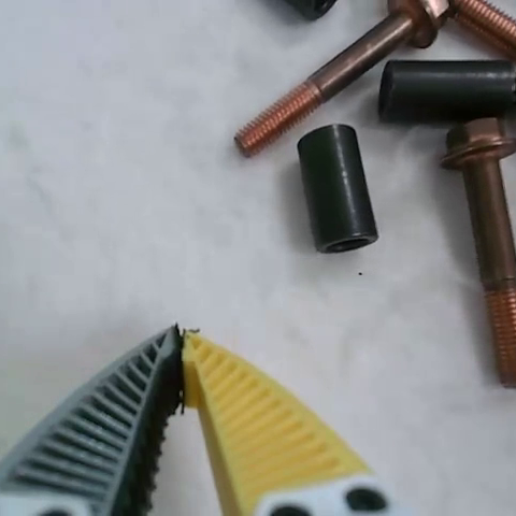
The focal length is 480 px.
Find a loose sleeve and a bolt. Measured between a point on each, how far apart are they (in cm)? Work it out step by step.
Loose sleeve: at (338, 188), depth ≈ 14.0 cm
Bolt: at (493, 259), depth ≈ 13.7 cm
Offset across the image ≈ 4.7 cm
Depth offset = 14.0 - 13.7 = 0.3 cm
Distance = √(offset across the image² + depth offset²) = √(4.7² + 0.3²) = 4.7 cm
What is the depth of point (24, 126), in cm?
18.2
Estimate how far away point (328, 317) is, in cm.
14.7
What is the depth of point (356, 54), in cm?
15.2
